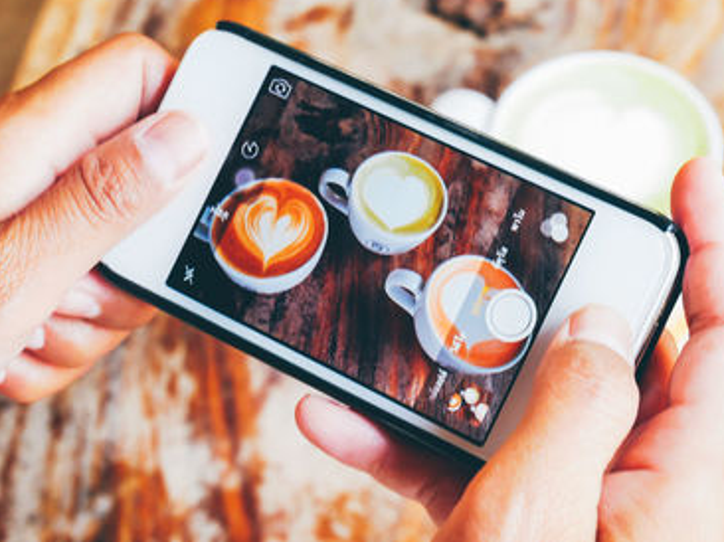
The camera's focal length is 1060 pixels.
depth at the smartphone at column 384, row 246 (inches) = 9
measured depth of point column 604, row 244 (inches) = 9
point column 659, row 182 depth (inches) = 10
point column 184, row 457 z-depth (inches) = 10
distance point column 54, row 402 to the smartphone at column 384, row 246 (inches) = 4
